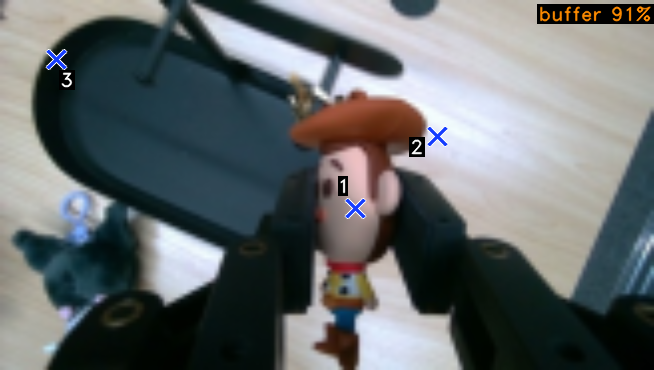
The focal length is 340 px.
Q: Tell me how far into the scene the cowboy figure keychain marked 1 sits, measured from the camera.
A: Approximately 9.2 cm.
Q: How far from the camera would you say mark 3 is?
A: Estimated at 29.3 cm.
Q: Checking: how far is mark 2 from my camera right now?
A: Maybe 31.4 cm.
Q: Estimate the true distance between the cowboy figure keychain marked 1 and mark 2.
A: 24.8 cm
